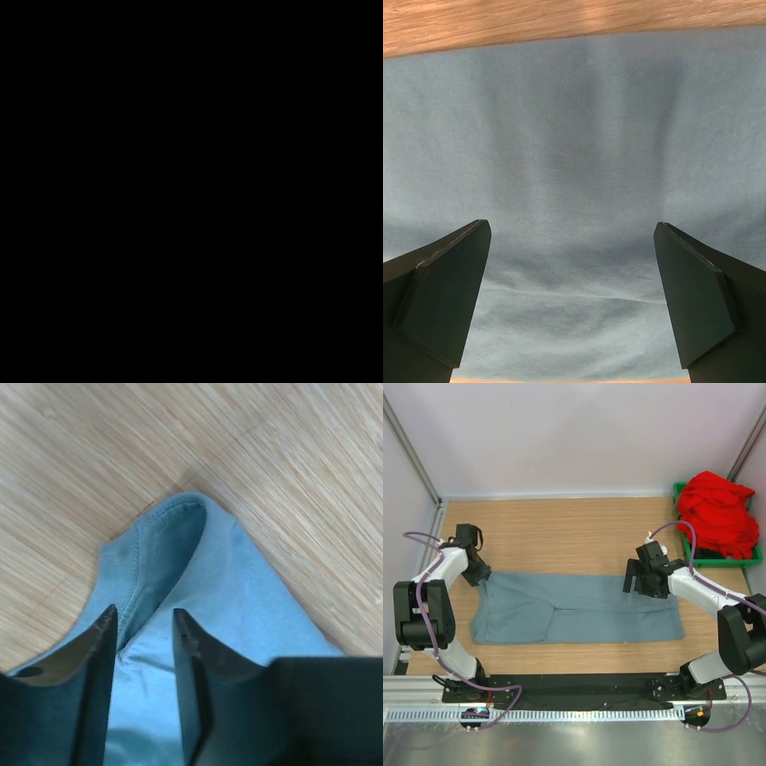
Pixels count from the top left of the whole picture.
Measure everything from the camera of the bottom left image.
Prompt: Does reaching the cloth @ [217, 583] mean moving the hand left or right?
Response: right

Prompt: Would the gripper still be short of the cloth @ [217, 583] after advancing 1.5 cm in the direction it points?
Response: yes

